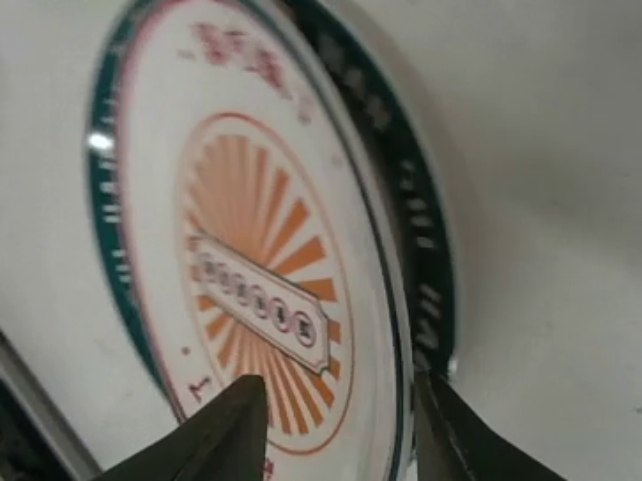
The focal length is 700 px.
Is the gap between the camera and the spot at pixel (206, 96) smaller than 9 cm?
no

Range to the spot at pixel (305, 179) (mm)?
About 193 mm.

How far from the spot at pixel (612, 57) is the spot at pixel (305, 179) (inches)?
They're about 3.3 in apart.

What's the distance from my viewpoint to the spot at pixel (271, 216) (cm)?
Close to 21.2 cm.

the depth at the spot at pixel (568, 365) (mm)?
Around 175 mm.

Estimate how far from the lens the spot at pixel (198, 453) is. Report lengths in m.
I'd say 0.097 m.

